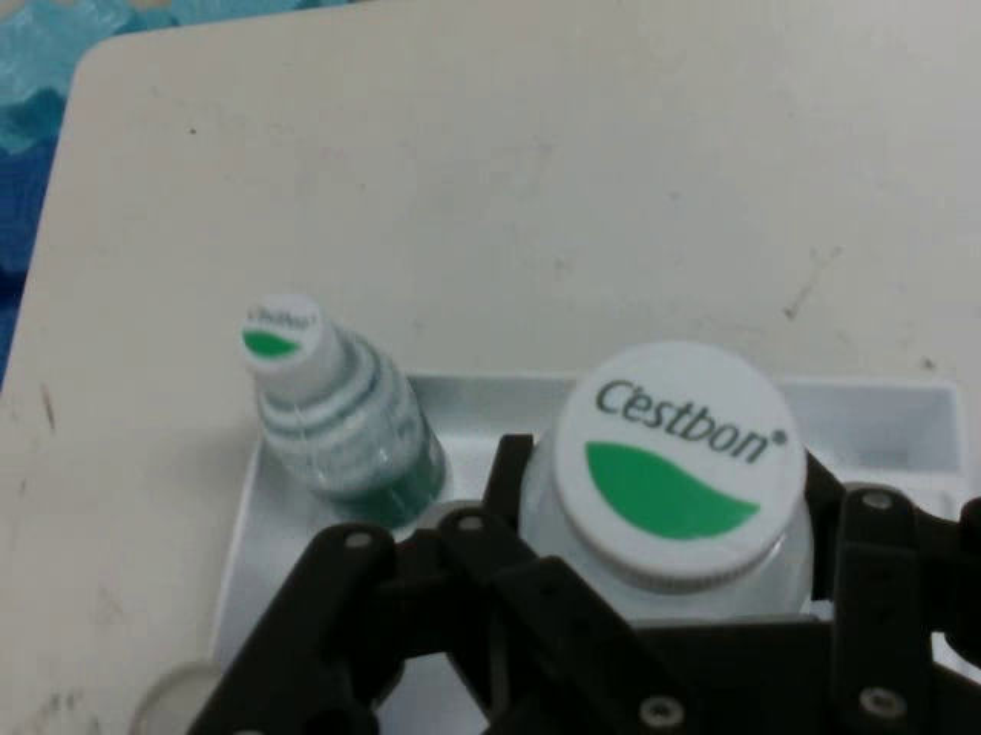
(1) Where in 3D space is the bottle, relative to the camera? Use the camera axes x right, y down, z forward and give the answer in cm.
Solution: (-5.5, 1.9, 33.6)
